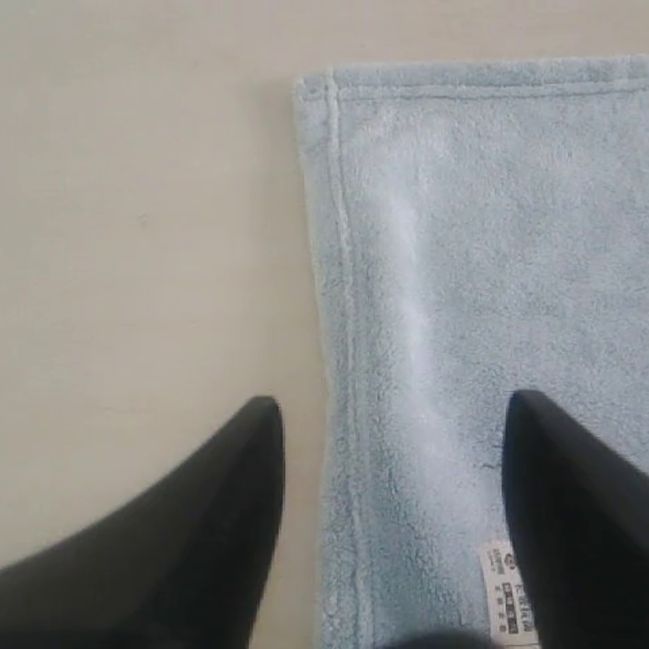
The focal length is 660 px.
With the gripper held fixed, is a leftward move what the label seen at (511, 618) needs to line up with it?
A. Yes
B. No
Answer: A. Yes
Is the towel seen at (595, 233) located left of the jaws in this frame?
A. Yes
B. No
Answer: B. No
In the image, to move the label seen at (511, 618) to the towel seen at (595, 233), is the direction down or up?
A. up
B. down
Answer: A. up
